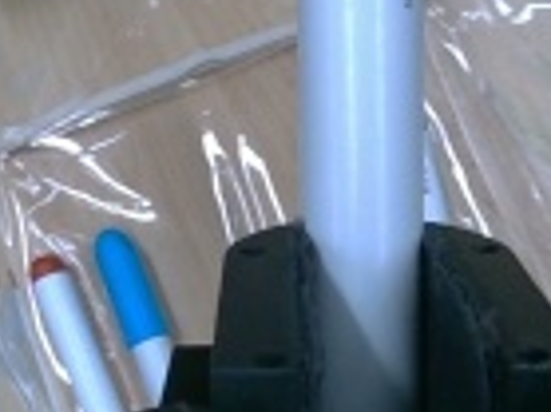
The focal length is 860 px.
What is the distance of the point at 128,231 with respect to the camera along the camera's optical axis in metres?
0.344

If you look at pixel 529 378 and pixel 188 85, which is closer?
pixel 529 378

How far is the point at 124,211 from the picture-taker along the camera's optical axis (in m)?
0.347

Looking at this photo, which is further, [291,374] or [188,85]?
[188,85]

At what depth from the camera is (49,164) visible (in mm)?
352

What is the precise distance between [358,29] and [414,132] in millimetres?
14

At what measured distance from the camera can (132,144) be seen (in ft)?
1.161

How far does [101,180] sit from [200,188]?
1.59 inches

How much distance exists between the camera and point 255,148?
352mm

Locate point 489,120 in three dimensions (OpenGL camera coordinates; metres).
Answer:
(0.088, 0.035, -0.353)

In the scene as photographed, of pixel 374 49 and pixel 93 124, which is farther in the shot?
pixel 93 124

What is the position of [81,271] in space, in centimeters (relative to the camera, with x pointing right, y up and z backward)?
(-7.6, -2.6, -34.0)

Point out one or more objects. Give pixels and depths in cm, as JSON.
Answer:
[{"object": "marker", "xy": [362, 57], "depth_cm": 10.4}]

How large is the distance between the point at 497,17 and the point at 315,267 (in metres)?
0.290

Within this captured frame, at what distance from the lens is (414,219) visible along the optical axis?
105mm

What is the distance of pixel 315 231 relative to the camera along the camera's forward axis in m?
0.106

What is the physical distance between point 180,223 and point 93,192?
0.124 ft

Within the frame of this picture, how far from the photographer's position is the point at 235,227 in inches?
13.52
